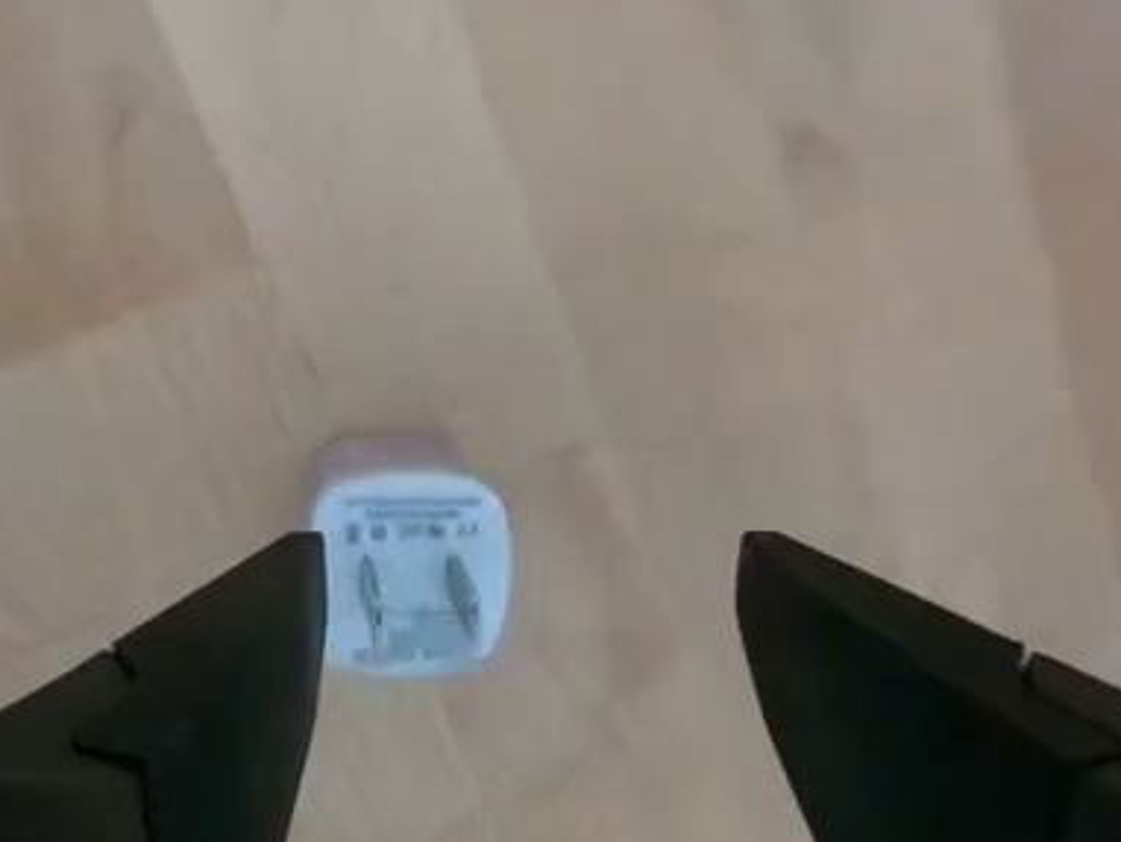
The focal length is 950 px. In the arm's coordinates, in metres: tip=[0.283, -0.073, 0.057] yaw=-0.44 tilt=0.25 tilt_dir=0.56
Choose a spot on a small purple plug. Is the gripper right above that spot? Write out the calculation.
Small purple plug: pixel (421, 579)
Where the gripper would land: (492, 512)
Error right in the image: about -0.010 m
Error up in the image: about -0.009 m
Image right, in the arm's axes = (cos(yaw), sin(yaw)) = (cos(-0.44), sin(-0.44)) = (0.905, -0.426)
Image up, in the arm's axes = (-sin(yaw), cos(yaw)) = (0.426, 0.905)
Move = error right * image right + error up * image up = -0.010 * (0.905, -0.426) + (-0.009) * (0.426, 0.905) = (-0.013, -0.004) m
Target = tip + move = (0.283, -0.073) + (-0.013, -0.004) = (0.270, -0.077) m
Length of the move = sqrt((-0.013)^2 + (-0.004)^2) = 0.014 m
Lined up (within 0.02 m)? 0.014 < 0.02, so yes
